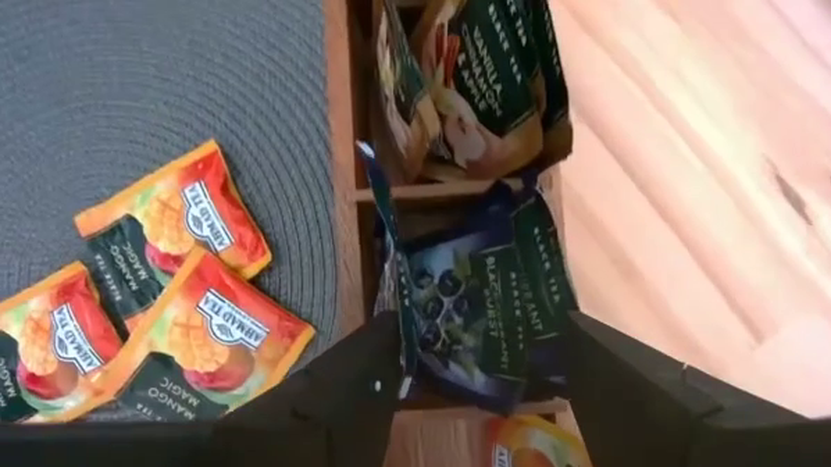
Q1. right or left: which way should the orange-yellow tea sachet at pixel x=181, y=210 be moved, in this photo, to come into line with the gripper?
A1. right

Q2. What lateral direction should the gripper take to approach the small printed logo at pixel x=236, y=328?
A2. left

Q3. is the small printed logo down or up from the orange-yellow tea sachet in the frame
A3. down

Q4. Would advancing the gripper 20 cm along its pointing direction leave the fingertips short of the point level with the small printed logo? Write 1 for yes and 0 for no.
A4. 0

